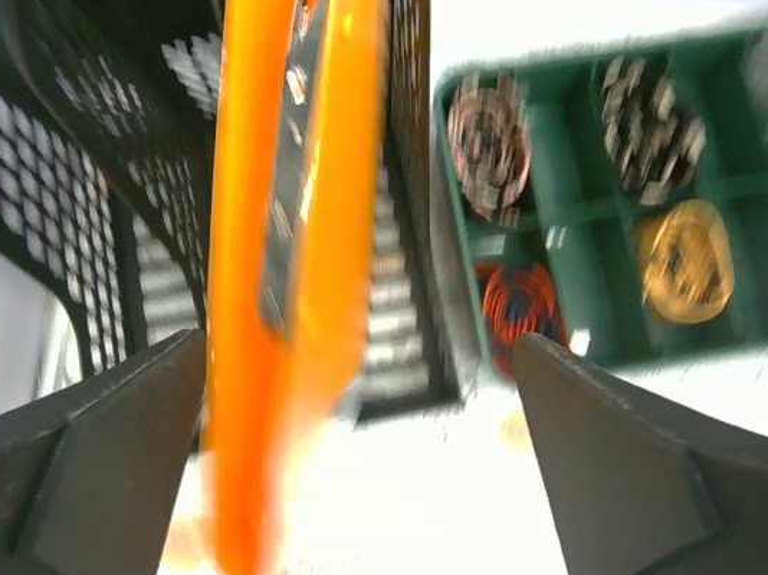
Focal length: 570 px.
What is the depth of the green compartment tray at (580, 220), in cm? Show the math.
Real size ≈ 23.5 cm
Opposite edges: (621, 46), (668, 362)
Apparent size = √((668 − 621)² + (362 − 46)²) = 319 px
Distance from the camera = focal length × real size ÷ apparent size = 570 × 23.5 ÷ 319 = 42.0 cm
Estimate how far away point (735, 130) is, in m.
0.438
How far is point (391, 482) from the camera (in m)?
0.453
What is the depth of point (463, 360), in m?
0.467
